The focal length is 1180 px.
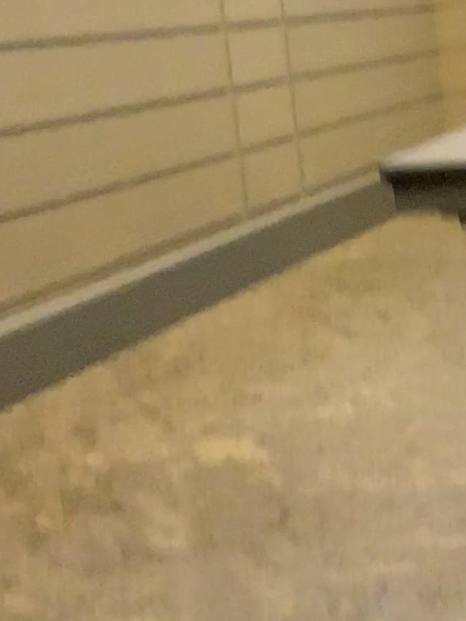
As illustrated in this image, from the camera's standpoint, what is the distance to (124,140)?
4.84m

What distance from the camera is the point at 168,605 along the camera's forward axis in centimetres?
260

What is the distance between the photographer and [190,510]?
3.07 m

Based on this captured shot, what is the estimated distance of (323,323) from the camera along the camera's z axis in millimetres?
4773

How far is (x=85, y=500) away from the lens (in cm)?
324

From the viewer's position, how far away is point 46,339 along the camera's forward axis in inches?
173

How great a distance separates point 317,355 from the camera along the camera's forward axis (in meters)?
4.29

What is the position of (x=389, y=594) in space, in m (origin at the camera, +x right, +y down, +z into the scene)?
(0.32, 0.58, 2.49)

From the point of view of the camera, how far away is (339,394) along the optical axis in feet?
12.5

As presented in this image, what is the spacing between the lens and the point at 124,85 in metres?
4.83
